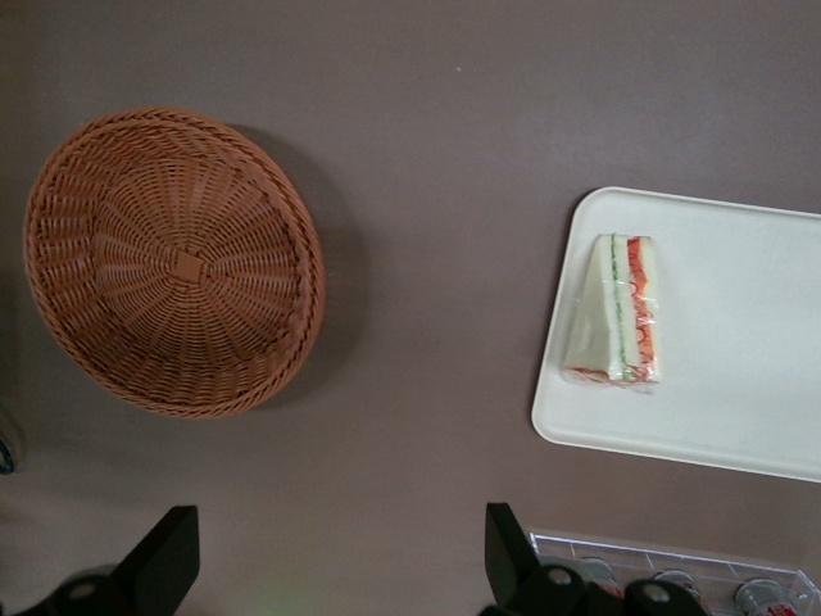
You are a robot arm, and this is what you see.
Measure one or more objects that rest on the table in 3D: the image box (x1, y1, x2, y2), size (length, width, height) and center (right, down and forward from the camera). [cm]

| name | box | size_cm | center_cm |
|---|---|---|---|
| brown wicker basket | [26, 108, 325, 418] | [28.2, 27.9, 5.8] | [-22.0, -3.8, 48.9] |

